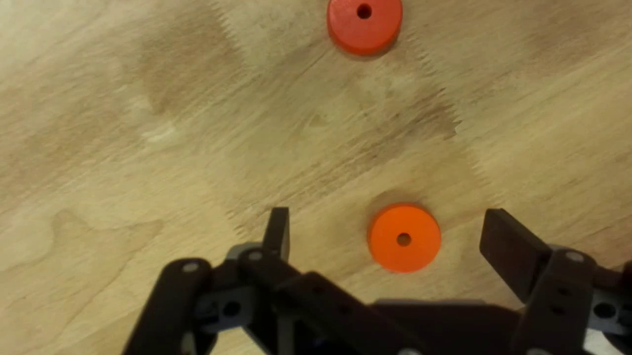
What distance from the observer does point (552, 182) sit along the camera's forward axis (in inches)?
7.30

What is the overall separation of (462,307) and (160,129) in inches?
6.73

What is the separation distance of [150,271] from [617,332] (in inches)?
8.26

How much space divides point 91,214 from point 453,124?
0.20 meters

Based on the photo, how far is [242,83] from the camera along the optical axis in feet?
0.63

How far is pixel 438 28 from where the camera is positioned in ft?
0.59

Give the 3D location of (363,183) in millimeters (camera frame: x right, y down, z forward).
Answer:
(24, 2, 192)

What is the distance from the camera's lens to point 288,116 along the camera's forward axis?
0.19 meters

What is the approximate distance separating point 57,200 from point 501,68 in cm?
25.0

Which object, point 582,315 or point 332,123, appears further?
point 332,123

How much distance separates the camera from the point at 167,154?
0.649ft

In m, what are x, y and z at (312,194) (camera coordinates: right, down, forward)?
(-0.003, 0.008, 0.195)

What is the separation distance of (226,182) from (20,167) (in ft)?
0.39

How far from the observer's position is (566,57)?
0.586ft

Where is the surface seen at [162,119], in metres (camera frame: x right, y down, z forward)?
(-0.084, -0.033, 0.196)

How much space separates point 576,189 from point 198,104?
20.1cm

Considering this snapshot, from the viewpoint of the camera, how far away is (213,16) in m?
0.19

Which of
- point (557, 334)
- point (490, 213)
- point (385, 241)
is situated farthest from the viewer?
point (385, 241)

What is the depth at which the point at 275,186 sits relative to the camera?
0.20 m

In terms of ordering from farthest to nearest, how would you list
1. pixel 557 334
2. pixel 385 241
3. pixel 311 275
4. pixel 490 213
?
pixel 385 241
pixel 490 213
pixel 311 275
pixel 557 334

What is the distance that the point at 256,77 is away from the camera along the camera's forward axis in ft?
0.62

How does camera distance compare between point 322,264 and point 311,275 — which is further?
point 322,264

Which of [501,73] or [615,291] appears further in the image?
[501,73]
